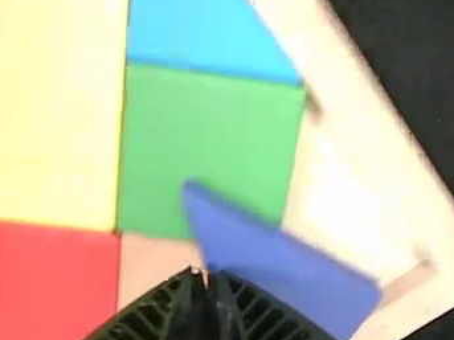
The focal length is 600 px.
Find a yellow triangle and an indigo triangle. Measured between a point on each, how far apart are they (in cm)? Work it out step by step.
Yellow triangle: pixel (3, 113), depth ≈ 12.5 cm
Indigo triangle: pixel (286, 271), depth ≈ 13.4 cm
Offset across the image ≈ 6.9 cm
Depth offset = 13.4 - 12.5 = 0.9 cm
Total distance = √(offset across the image² + depth offset²) = √(6.9² + 0.9²) = 7.0 cm
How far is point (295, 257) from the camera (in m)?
0.133
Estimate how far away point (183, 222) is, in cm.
13.4
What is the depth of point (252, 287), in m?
0.120
